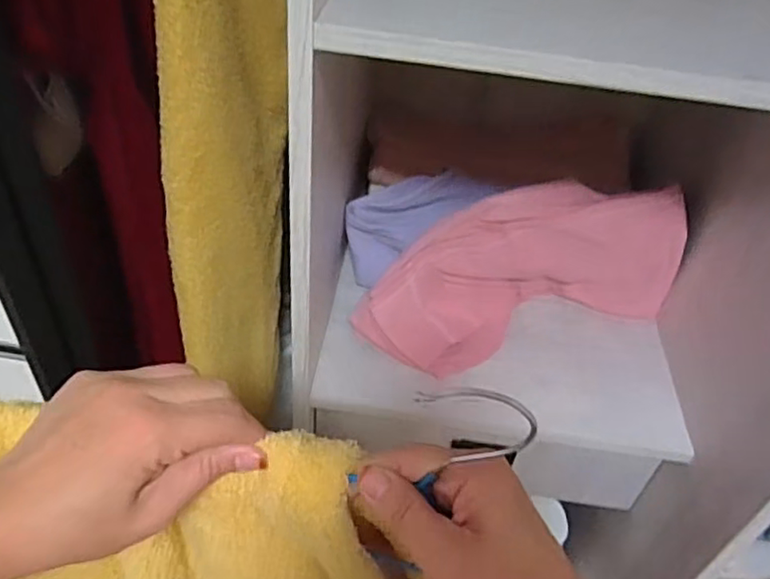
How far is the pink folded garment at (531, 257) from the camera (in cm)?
72.3
